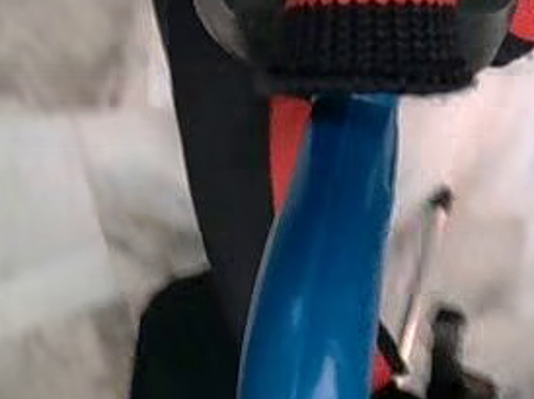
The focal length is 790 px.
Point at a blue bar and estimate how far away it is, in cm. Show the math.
Position in the image: (305, 386)
Opposite edges: (246, 344), (372, 358)
Span in the image = sqrt((372 - 246)^2 + (358 - 344)^2) = 127 px
Real span: about 1.3 cm
Distance = focal length * real span / span in the image = 790 * 1.3 / 127 = 8.1 cm
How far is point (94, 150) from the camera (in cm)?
102.4
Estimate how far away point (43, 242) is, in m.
1.098
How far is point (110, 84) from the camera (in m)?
0.974
